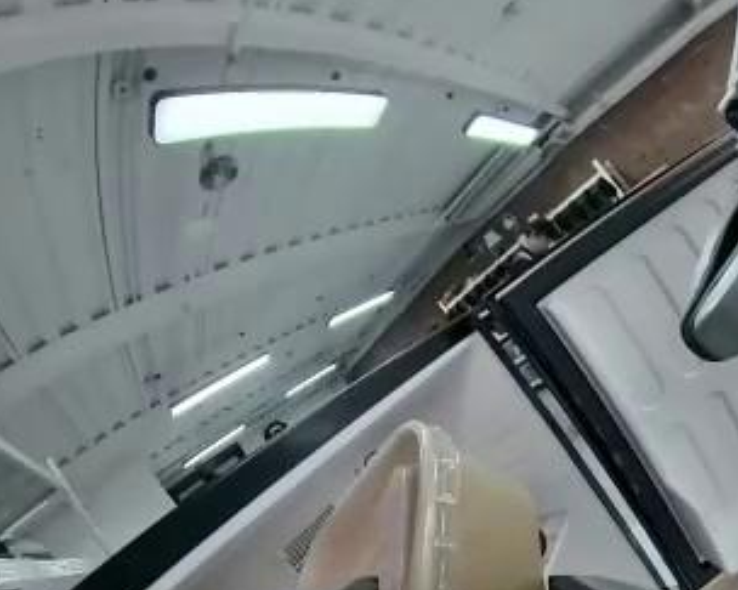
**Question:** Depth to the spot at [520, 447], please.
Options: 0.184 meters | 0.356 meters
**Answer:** 0.356 meters

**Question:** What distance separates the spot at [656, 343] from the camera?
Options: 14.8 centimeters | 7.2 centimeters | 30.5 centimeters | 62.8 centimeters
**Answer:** 30.5 centimeters

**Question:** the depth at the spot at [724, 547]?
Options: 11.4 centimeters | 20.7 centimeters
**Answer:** 20.7 centimeters

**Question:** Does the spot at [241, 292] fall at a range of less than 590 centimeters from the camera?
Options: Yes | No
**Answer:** Yes

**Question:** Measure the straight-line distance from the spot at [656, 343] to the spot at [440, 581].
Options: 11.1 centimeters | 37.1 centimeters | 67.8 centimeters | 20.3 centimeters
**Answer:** 37.1 centimeters

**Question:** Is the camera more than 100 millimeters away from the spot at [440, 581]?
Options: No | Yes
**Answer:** No

